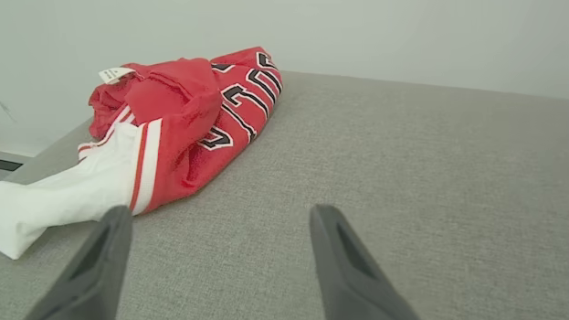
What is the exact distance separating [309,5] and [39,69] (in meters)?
0.515

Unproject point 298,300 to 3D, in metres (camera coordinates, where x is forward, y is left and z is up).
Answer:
(0.236, -0.008, -0.076)

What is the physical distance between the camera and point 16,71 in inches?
31.55

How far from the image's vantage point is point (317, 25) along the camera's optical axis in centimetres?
66.2

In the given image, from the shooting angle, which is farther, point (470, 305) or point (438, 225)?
point (438, 225)

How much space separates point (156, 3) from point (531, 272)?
633 mm

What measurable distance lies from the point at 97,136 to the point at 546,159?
36.7cm

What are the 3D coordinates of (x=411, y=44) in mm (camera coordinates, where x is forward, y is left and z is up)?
(648, -172, 157)

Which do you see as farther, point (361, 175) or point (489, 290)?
point (361, 175)

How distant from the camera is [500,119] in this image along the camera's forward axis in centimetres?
40.9

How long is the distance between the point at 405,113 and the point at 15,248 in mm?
336

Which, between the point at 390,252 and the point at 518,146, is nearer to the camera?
the point at 390,252

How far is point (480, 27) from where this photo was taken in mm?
623

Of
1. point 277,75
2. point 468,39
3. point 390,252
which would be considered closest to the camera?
point 390,252

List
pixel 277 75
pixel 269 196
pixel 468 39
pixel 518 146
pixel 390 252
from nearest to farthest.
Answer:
1. pixel 390 252
2. pixel 269 196
3. pixel 518 146
4. pixel 277 75
5. pixel 468 39

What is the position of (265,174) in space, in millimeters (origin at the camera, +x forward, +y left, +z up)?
(326, 14, -11)

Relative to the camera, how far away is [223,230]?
276 mm

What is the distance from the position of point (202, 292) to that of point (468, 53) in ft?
1.768

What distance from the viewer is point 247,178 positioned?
0.322 metres

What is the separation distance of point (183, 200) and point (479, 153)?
0.739ft

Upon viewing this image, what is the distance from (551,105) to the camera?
44.4cm

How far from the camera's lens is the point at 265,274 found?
0.248m

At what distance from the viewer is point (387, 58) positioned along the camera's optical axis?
662 millimetres
